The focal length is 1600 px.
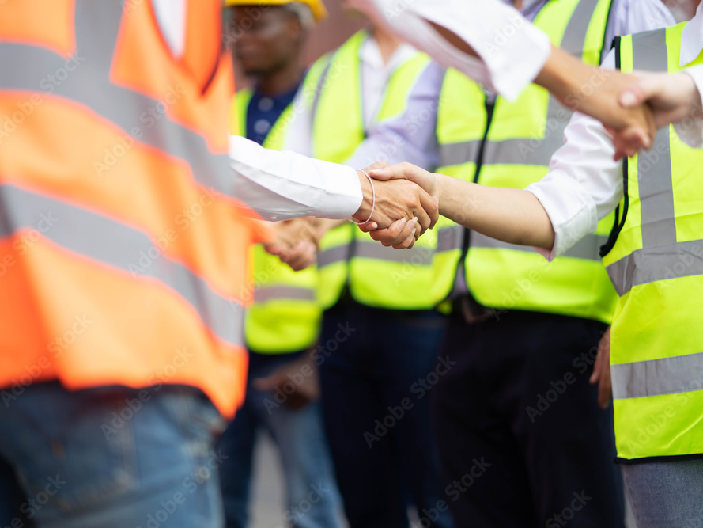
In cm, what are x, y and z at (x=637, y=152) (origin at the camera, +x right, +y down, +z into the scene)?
(54, -21, 300)

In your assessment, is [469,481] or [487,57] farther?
[469,481]

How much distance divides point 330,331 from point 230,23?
1.90 meters

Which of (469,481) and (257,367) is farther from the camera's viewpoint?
(257,367)

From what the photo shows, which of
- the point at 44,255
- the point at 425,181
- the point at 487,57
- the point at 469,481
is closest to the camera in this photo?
the point at 44,255

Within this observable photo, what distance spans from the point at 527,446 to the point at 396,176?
898 mm

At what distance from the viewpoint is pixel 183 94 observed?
87.1 inches

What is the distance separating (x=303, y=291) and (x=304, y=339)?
0.19 metres

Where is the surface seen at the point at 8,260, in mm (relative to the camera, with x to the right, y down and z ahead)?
(-442, -4, 2057)

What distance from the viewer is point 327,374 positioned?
589cm

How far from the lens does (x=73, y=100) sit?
81.2 inches

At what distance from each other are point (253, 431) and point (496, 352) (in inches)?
102

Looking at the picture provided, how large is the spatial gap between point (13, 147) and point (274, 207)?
1.50 metres

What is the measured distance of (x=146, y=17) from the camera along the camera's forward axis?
7.01 feet

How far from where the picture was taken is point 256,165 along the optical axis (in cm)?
341

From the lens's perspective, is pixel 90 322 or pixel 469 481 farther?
pixel 469 481

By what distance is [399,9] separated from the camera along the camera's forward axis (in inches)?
111

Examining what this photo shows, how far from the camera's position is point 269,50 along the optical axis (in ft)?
23.5

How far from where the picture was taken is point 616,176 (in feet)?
11.5

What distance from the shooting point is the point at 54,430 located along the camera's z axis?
2.04 meters

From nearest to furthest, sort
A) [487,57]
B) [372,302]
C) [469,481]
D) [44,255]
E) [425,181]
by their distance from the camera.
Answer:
[44,255] → [487,57] → [425,181] → [469,481] → [372,302]

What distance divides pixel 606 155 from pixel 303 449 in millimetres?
3028

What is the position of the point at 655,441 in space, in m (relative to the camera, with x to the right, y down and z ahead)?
(0.58, 0.34, 3.07)
